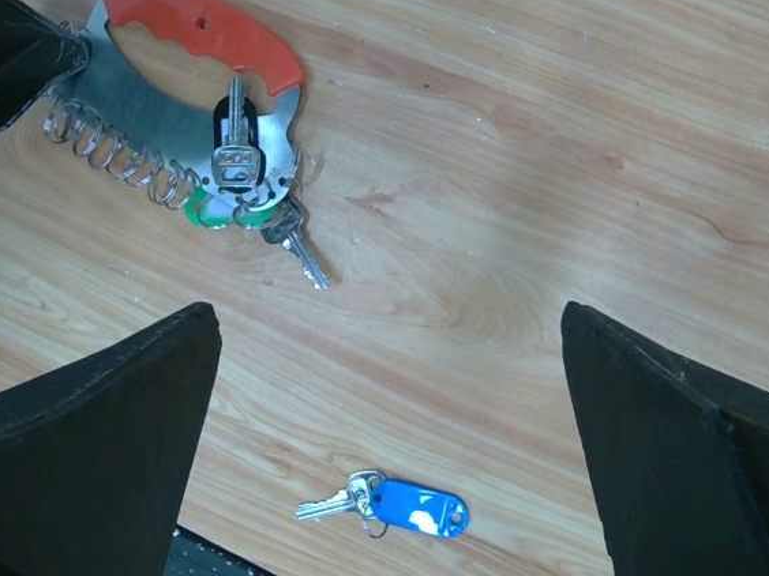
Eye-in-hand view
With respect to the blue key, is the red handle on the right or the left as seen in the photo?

left

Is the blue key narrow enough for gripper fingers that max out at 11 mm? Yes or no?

no

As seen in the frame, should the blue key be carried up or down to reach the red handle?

up

